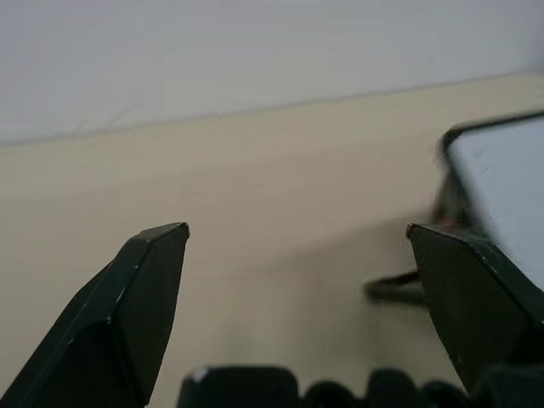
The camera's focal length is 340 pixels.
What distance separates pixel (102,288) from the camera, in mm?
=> 63
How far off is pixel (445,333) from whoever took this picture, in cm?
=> 8.1
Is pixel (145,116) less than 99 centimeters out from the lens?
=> Yes.
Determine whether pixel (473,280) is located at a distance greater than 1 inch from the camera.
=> Yes.
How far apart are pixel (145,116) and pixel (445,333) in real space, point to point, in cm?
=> 49.6
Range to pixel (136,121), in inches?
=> 19.3
